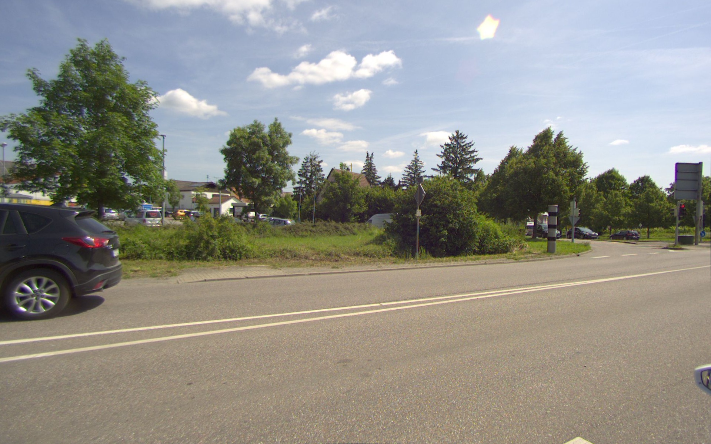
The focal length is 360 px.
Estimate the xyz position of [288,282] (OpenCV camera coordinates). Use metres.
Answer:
(-1.61, 1.29, 8.40)

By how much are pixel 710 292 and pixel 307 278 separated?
30.8 ft

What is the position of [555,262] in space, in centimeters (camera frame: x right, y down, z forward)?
(749, 139, 1385)

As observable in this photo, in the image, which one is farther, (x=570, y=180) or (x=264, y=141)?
(x=570, y=180)

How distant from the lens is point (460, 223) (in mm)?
20121

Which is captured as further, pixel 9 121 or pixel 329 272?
pixel 9 121

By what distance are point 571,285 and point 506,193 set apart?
1003 inches

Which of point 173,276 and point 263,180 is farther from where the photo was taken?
point 263,180

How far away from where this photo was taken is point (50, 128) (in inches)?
647

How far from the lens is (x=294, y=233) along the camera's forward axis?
2635cm

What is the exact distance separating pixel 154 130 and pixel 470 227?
59.7ft

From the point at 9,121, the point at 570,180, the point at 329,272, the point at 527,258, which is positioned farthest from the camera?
the point at 570,180

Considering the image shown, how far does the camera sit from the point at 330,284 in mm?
8377

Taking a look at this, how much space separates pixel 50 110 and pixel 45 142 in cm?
175

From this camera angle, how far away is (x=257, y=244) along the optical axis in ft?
55.3

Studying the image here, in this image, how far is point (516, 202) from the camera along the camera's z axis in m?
33.9

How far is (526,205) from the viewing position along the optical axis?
113 feet

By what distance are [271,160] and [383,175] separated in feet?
163

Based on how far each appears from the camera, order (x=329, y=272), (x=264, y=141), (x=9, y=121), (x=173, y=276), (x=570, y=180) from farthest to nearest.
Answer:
(x=570, y=180)
(x=264, y=141)
(x=9, y=121)
(x=329, y=272)
(x=173, y=276)

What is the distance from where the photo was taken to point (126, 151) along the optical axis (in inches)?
808

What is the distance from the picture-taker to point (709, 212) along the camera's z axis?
2238 inches

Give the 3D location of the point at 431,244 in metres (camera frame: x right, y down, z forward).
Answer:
(4.08, 1.02, 20.14)

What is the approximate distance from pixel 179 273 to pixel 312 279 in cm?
342
